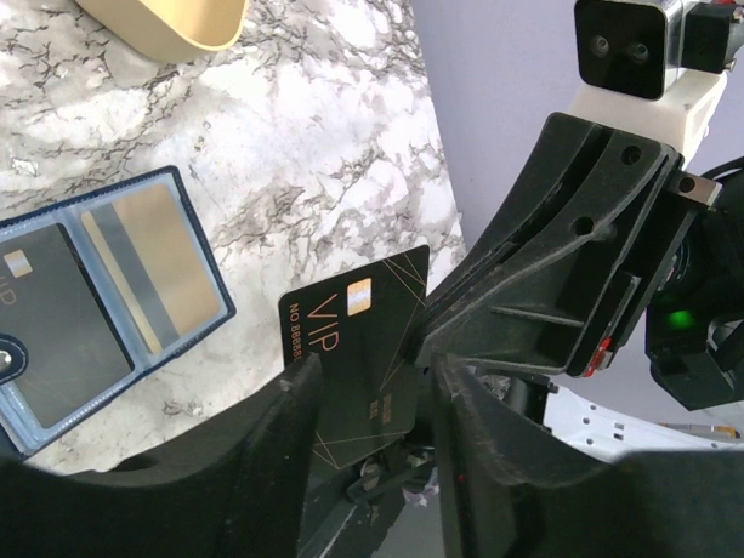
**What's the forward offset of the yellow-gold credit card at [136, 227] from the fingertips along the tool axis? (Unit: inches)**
5.3 in.

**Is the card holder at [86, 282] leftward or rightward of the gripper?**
Left.

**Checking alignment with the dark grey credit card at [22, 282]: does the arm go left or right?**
Left.

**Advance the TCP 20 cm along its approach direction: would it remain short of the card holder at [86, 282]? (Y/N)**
N.

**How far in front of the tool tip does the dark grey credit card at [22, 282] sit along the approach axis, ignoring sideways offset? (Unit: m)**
0.078 m.

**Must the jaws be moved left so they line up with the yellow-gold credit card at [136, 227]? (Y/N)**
Y.

